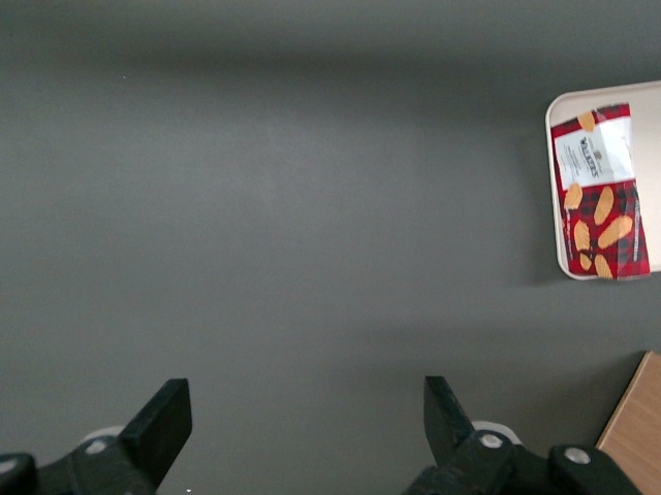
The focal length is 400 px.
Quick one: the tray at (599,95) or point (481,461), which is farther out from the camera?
The tray at (599,95)

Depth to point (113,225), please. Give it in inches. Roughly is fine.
24 inches

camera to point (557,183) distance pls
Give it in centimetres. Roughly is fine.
58 centimetres

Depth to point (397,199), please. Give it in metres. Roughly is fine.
0.59 metres

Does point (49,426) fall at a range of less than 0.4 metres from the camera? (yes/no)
No

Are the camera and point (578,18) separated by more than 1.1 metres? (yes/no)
No

